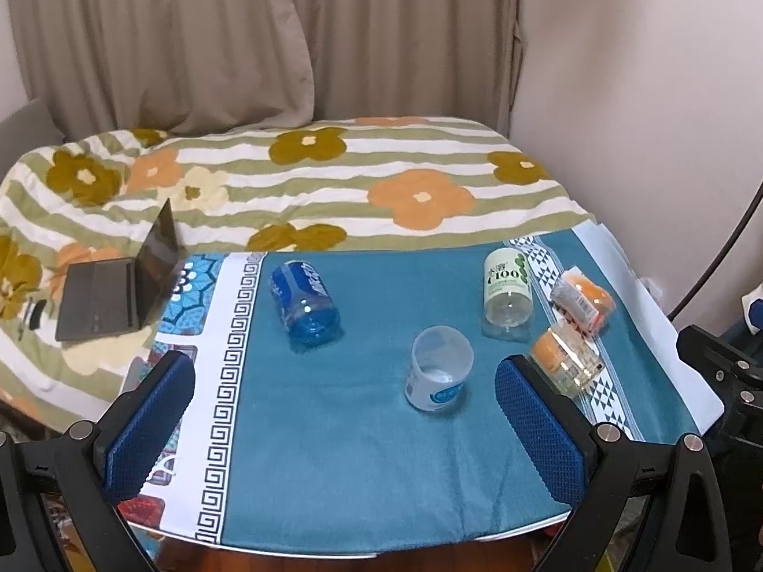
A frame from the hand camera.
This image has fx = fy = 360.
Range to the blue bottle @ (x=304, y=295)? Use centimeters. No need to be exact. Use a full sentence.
The distance between the lens and the blue bottle @ (x=304, y=295) is 41 cm.
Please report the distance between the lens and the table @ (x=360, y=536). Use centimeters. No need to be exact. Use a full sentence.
From where the picture was taken, the table @ (x=360, y=536) is about 26 cm away.
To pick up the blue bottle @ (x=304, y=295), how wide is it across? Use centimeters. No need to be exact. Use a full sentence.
Width-wise, the blue bottle @ (x=304, y=295) comes in at 6 cm.
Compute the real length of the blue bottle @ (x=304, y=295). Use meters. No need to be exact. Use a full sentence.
The estimated length of the blue bottle @ (x=304, y=295) is 0.11 m.
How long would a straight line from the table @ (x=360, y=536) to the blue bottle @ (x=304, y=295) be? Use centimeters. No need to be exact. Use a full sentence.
The Euclidean distance from the table @ (x=360, y=536) to the blue bottle @ (x=304, y=295) measures 27 cm.
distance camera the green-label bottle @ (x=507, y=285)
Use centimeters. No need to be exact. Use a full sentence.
The z-distance from the camera to the green-label bottle @ (x=507, y=285) is 41 cm.
